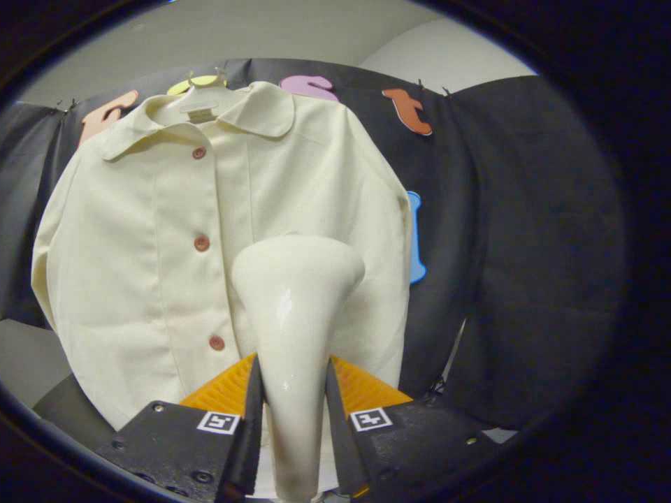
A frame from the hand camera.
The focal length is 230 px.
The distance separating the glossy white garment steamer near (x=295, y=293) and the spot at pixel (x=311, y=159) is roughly 164 mm.
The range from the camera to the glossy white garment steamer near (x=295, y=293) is 126 mm.
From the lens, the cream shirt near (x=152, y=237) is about 152 mm away.
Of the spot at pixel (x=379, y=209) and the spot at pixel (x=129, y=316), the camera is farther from the spot at pixel (x=379, y=209).
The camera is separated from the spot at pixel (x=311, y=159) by 218 mm.
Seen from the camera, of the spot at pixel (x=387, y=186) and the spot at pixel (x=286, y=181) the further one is the spot at pixel (x=387, y=186).
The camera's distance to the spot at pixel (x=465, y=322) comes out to 736 mm.
